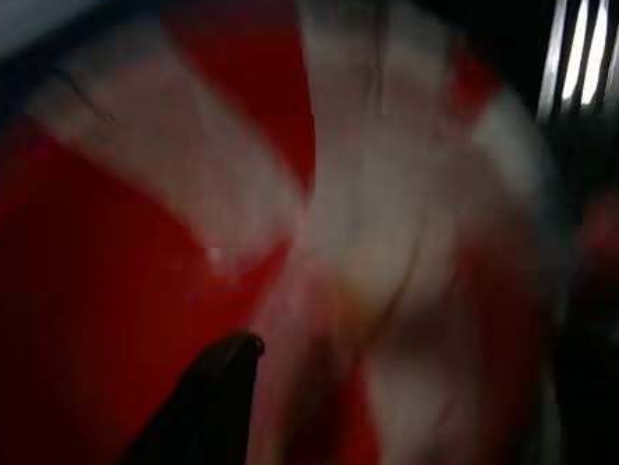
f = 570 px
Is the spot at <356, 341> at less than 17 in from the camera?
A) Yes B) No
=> A) Yes
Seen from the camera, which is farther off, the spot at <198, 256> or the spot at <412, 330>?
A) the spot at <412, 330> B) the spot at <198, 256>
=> B) the spot at <198, 256>
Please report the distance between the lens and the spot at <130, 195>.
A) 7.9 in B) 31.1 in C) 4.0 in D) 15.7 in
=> A) 7.9 in
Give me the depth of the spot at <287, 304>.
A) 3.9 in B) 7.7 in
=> B) 7.7 in
